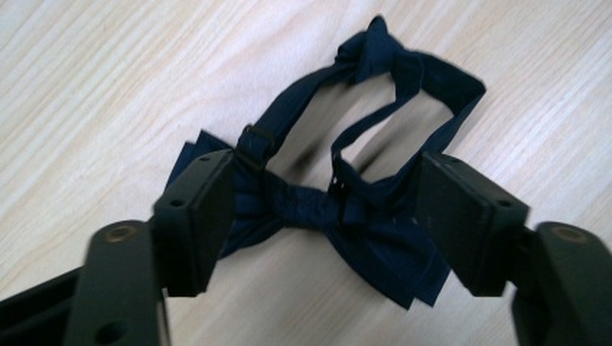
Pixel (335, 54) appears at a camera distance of 13.7 centimetres.
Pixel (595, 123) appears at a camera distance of 12.5 centimetres.
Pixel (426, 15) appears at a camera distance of 13.5 centimetres.
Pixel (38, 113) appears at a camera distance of 14.9 centimetres.
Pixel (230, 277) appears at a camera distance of 13.4 centimetres.
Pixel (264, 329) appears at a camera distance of 13.1 centimetres.
